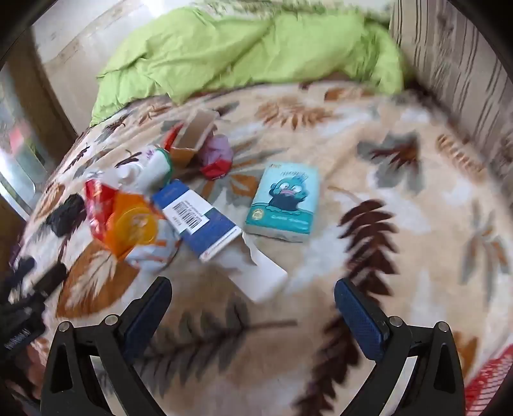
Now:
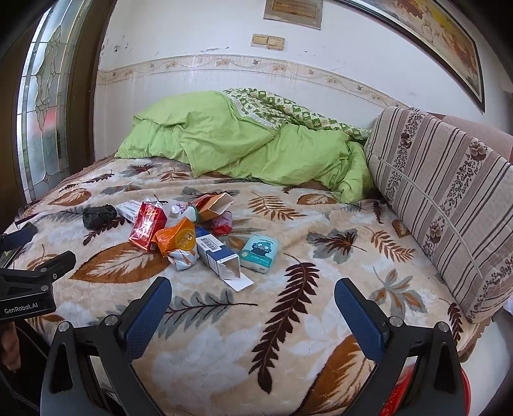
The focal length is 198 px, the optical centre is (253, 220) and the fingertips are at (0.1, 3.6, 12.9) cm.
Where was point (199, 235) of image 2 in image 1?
[172, 199]
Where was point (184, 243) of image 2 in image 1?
[138, 233]
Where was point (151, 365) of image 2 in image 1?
out of view
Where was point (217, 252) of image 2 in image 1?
[200, 230]
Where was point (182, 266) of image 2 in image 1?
[153, 268]
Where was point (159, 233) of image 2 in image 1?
[110, 221]
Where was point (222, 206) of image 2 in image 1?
[201, 132]
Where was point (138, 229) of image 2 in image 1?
[92, 220]
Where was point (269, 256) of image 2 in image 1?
[304, 207]
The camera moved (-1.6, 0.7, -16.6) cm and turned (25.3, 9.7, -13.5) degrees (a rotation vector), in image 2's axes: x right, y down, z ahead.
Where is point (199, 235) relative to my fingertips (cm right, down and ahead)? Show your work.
Match in image 1: (172, 199)
Lens distortion: small
Corrected for the turn = (172, 199) rotated by (-25.3, -9.7, 13.5) degrees = (123, 265)
Shift in x = 123 - 199 = -76 px
Pixels from centre = 123 - 253 = -130 px
Depth = (focal length * move right - pixels from centre * move ahead) / shift = (198 * (-1.6) - (-130) * (-16.6)) / (-76) = (-316.8 - 2158) / (-76) = -2474.8 / (-76) = 32.6 cm
Right of the camera = (x - centre x) * depth / focal length = (199 - 253) * 32.6 / 198 = -8.9 cm
Down from the camera = (y - centre y) * depth / focal length = (235 - 220) * 32.6 / 198 = 2.5 cm
Offset = (right, down, depth) - fingertips = (-8.9, 2.5, 32.6) - (0.1, 3.6, 12.9) = (-9.0, -1.1, 19.7) cm
Between the fingers? no
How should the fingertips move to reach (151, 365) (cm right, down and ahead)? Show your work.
Match in image 1: out of view, so can't triangulate
Estimated depth ~ 15.0 cm
Right of the camera ~ -11.1 cm
Down from the camera ~ 15.9 cm
Offset = (right, down, depth) - fingertips = (-11.1, 15.9, 15.0) - (0.1, 3.6, 12.9) = (-11.2, 12.3, 2.1) cm
Between the fingers? no
